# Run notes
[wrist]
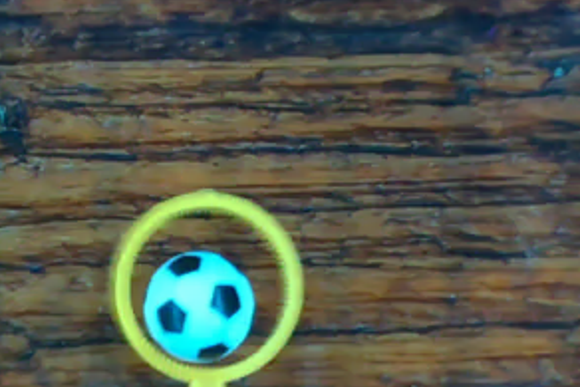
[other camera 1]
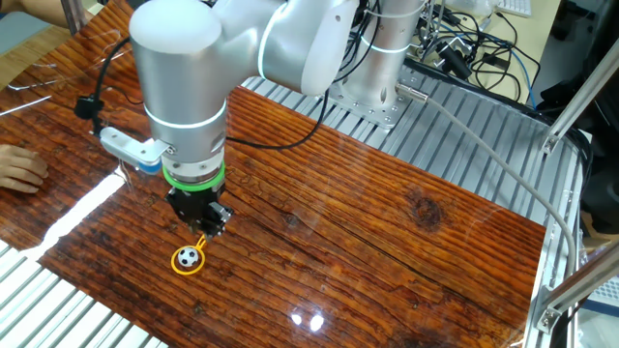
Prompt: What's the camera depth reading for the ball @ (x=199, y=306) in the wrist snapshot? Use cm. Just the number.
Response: 27.3

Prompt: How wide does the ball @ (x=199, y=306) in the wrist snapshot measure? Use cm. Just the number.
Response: 3.5

